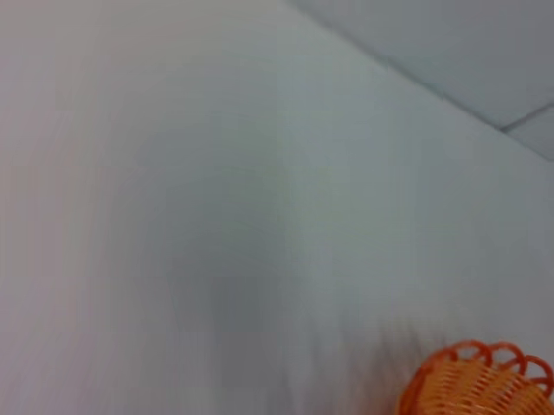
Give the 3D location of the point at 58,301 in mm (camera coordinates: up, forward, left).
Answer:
(-34, 196, 78)

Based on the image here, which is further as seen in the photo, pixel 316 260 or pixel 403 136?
pixel 403 136

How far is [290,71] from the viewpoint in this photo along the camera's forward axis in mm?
359

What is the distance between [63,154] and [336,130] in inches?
7.66

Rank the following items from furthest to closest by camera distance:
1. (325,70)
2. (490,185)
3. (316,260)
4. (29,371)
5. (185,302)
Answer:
(490,185), (325,70), (316,260), (185,302), (29,371)

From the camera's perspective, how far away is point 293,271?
0.28 metres

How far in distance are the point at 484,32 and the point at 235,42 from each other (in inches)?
8.37

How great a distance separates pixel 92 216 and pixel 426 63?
332 millimetres

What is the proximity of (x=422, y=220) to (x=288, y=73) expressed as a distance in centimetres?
14.1

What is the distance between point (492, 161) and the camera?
508 mm

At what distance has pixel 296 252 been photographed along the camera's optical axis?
0.29m

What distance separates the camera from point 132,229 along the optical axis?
0.23m

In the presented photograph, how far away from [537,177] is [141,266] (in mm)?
482

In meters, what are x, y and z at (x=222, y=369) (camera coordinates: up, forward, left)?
(-0.068, 0.225, 0.021)

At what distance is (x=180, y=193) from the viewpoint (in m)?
0.26

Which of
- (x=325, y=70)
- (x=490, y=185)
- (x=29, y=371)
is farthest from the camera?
(x=490, y=185)

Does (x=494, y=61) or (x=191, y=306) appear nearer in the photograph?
(x=191, y=306)

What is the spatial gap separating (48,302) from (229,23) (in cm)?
21.9

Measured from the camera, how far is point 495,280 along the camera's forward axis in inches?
15.91

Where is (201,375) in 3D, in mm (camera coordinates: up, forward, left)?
(-68, 218, 29)

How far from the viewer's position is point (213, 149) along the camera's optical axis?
0.28m

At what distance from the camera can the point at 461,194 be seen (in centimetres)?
43.5
